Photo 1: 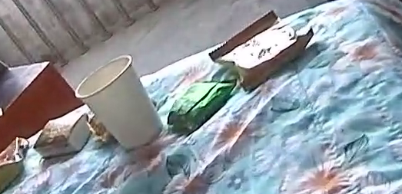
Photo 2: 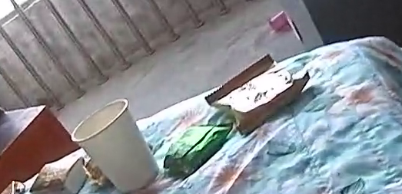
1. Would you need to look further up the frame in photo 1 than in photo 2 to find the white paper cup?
Yes.
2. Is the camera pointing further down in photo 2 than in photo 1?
No.
